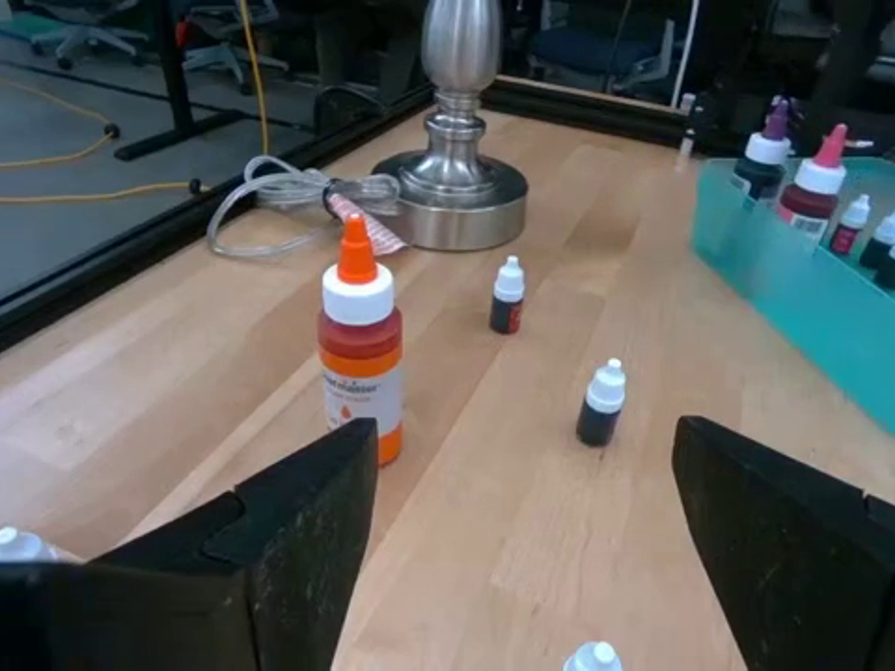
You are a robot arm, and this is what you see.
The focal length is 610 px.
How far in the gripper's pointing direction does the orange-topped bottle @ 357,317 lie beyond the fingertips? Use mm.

Around 126 mm to go.

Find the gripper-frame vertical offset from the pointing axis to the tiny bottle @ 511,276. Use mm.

It's 30 mm down in the gripper's frame.

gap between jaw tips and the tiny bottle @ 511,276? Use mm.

The tiny bottle @ 511,276 is 256 mm away.

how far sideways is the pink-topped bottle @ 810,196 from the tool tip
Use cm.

For the pink-topped bottle @ 810,196: 20.5 cm right.

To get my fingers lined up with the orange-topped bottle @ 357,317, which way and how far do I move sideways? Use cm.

Roughly 5.7 cm left.

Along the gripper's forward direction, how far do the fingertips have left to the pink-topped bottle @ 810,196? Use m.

Still 0.302 m.

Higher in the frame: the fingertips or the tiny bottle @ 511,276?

The tiny bottle @ 511,276 is higher in the frame.

